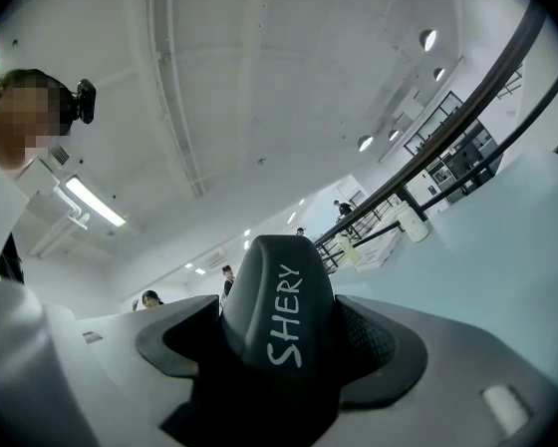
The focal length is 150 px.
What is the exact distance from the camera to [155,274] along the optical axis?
277.5cm

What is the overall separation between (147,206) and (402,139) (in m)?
9.033

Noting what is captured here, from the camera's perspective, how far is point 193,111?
187.2cm

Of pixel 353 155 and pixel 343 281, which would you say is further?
pixel 353 155

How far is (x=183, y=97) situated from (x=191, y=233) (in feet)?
8.944

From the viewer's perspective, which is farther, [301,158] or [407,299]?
[301,158]

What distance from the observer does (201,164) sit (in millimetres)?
2843

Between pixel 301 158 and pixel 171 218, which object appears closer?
pixel 171 218

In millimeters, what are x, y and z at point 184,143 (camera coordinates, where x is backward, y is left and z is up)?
(-2154, 1635, 1391)

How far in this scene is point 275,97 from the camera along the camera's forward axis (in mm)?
2457

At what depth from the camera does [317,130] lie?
389.9cm

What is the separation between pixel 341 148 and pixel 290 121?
107.03 inches

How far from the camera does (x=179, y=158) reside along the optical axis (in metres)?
2.243

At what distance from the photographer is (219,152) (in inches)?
113.89

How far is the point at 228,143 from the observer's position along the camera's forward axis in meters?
2.833

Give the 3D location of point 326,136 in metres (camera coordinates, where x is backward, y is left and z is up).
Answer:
(-4.240, -1.512, 2.754)

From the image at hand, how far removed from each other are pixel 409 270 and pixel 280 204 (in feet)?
12.001

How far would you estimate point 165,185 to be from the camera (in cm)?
252.6

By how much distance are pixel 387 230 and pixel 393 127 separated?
6577 mm

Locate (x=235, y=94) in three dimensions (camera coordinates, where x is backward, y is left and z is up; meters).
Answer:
(-2.031, 0.736, 2.215)

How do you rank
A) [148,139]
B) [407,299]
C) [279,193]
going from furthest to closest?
[279,193]
[148,139]
[407,299]

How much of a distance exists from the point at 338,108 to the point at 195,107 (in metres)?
3.709

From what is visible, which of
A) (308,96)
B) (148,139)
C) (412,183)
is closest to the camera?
(148,139)
